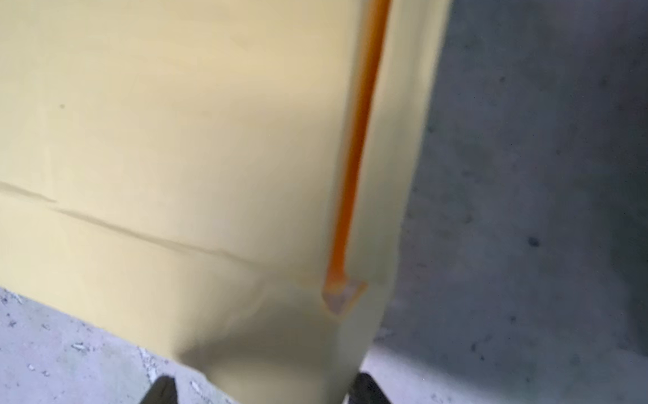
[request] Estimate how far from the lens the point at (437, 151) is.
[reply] The camera is separated from the point at (437, 151) by 10.0 cm.
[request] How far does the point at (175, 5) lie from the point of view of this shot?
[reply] The point at (175, 5) appears at a camera distance of 5.7 cm.
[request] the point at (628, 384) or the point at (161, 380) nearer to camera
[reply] For the point at (628, 384) versus the point at (161, 380), closer to the camera is the point at (161, 380).
